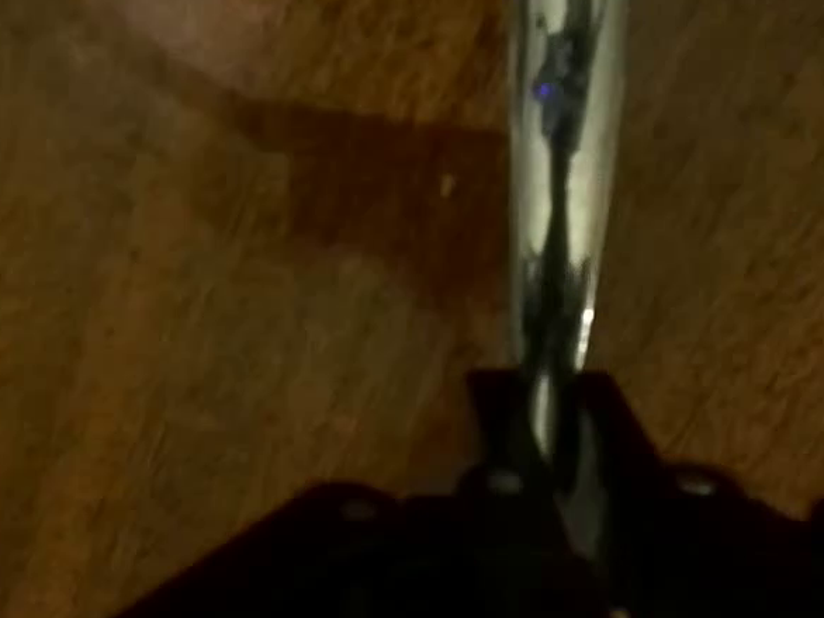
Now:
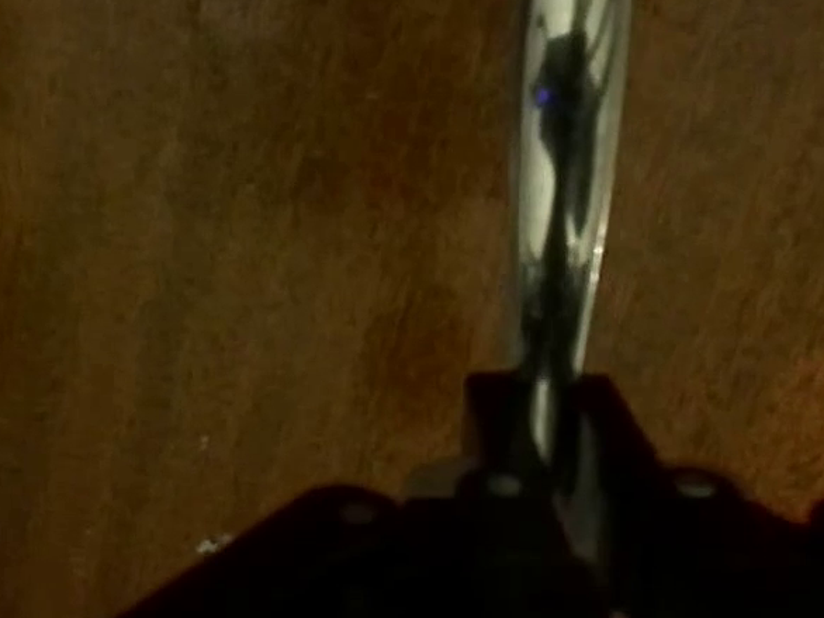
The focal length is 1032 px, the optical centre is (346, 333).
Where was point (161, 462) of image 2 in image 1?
out of view
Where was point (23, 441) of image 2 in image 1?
out of view
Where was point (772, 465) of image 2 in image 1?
out of view
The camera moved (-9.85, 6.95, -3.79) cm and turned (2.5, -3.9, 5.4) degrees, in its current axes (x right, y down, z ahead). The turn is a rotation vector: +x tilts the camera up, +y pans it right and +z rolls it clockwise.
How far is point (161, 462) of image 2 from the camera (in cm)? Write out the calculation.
Match in image 1: out of view, so can't triangulate
Estimated depth: about 27.2 cm
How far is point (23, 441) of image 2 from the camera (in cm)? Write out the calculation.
Match in image 1: out of view, so can't triangulate
Estimated depth: about 26.9 cm
